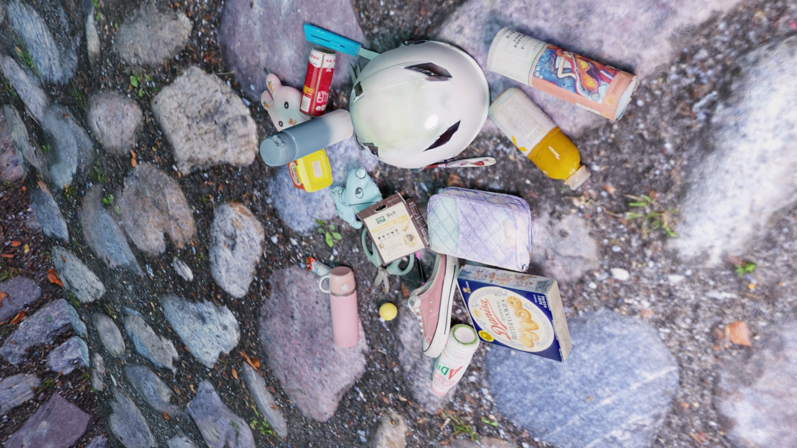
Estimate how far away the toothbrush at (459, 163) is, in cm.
106.5
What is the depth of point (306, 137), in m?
1.09
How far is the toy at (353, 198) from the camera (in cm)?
122.7
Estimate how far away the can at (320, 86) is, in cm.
116.1
